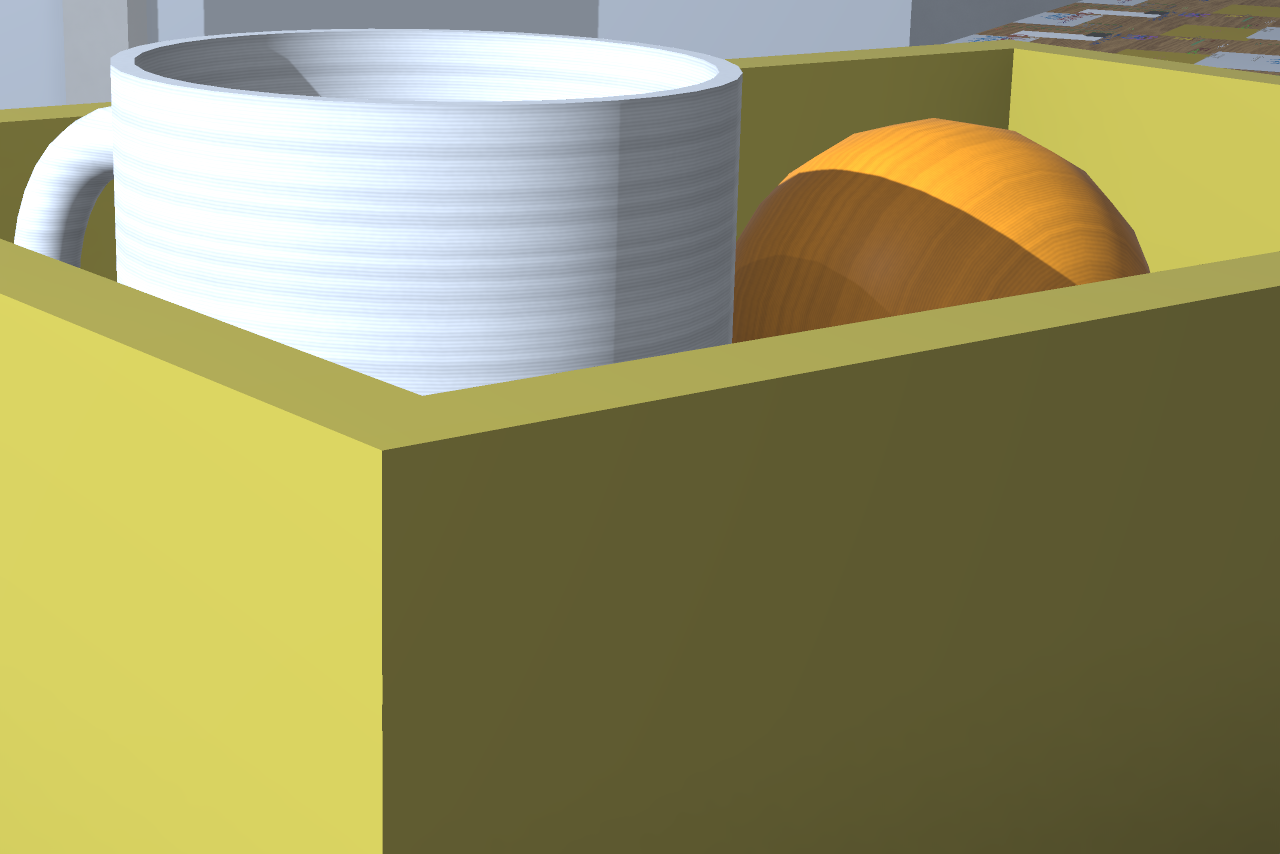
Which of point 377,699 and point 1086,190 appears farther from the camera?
point 1086,190

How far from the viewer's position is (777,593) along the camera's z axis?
232mm

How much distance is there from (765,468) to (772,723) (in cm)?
2.7

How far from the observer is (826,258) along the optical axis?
0.363m

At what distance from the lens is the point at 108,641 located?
24.4cm

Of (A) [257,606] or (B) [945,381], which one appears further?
(B) [945,381]

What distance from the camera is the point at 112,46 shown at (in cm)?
357.9

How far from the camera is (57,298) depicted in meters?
0.250

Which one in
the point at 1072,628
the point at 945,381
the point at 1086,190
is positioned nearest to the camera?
the point at 945,381

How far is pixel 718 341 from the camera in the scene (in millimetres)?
306

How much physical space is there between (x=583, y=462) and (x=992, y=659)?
0.065 meters

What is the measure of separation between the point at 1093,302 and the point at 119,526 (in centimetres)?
10.8

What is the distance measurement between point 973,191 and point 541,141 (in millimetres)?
108

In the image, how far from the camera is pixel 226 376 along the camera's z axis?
22.0 cm

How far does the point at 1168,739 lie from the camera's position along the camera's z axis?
281 mm

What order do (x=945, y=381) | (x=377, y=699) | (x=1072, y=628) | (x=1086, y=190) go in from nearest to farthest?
(x=377, y=699) → (x=945, y=381) → (x=1072, y=628) → (x=1086, y=190)

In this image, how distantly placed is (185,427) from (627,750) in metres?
0.052

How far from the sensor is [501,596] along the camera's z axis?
0.210 metres

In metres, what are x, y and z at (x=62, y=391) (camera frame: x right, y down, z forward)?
(-0.059, -0.004, 0.244)

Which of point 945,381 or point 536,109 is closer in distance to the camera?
point 945,381

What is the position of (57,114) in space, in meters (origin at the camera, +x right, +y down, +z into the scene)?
(-0.093, -0.050, 0.379)

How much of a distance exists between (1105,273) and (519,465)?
0.595 ft

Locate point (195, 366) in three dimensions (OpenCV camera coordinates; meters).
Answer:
(-0.042, -0.006, 0.224)
